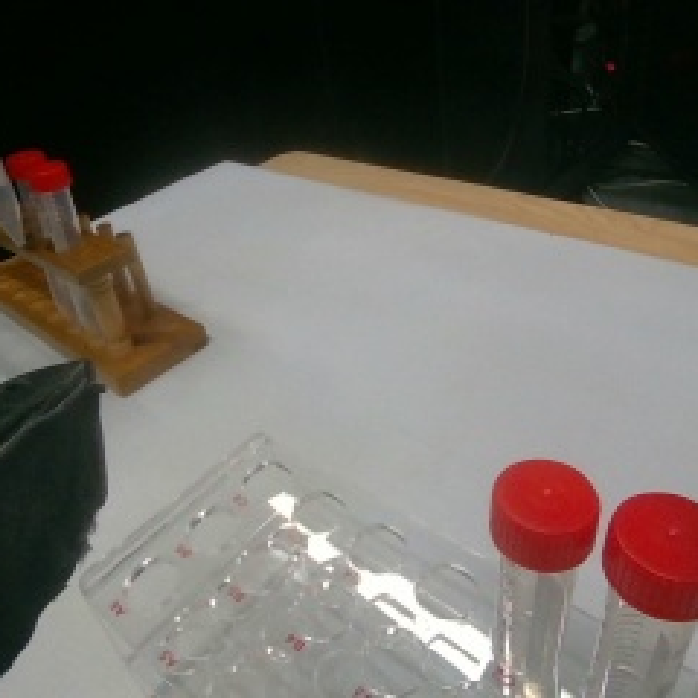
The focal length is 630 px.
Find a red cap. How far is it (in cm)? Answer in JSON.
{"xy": [545, 498], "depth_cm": 12.3}
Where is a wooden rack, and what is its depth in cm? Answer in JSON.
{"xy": [143, 338], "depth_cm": 40.3}
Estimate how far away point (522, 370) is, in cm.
35.1
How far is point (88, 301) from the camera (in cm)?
37.0
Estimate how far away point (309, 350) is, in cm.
39.5
